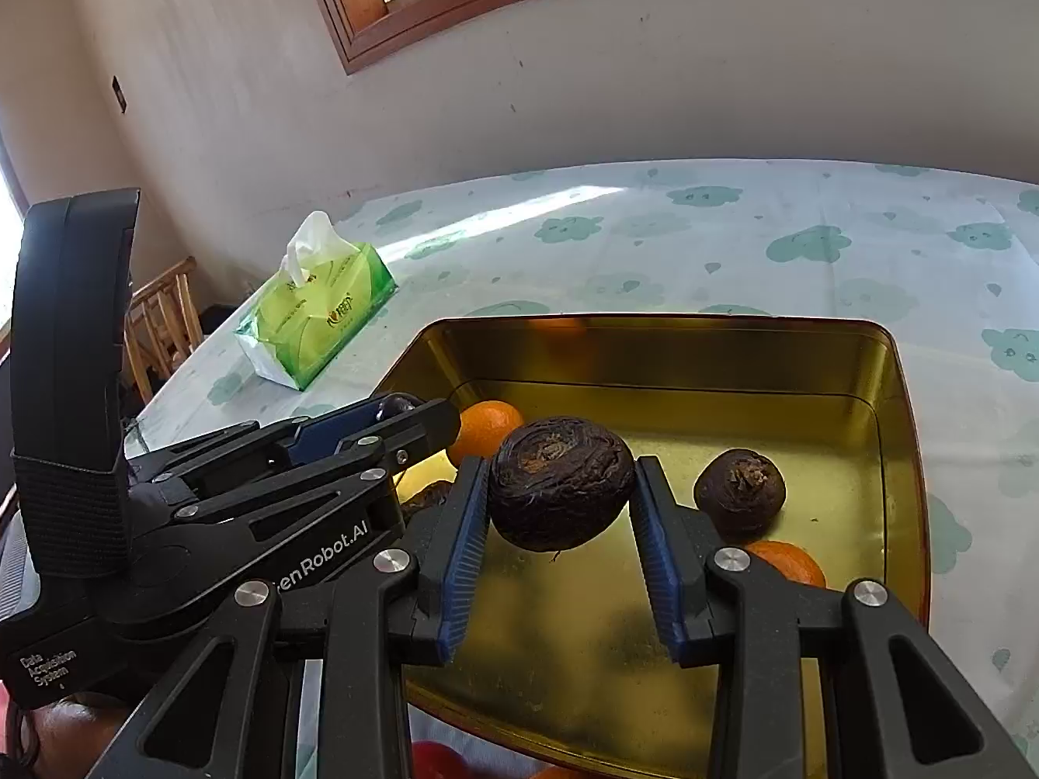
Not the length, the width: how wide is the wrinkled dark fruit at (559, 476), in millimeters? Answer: 34 millimeters or so.
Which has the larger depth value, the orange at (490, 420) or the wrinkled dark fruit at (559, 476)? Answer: It's the orange.
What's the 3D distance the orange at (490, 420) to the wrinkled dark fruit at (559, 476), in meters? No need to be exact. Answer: Around 0.12 meters.
